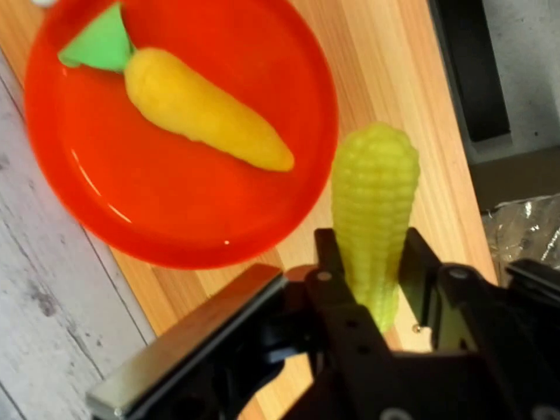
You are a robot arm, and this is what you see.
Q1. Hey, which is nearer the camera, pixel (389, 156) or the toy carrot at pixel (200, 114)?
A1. Pixel (389, 156).

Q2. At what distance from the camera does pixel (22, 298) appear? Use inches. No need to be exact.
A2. ~9 in.

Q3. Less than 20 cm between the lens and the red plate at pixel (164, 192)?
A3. No.

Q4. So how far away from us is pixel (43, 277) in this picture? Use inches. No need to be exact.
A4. ~10 in.

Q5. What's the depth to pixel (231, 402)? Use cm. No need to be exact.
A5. ~10 cm.

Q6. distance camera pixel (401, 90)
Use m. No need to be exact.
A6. ~0.26 m.

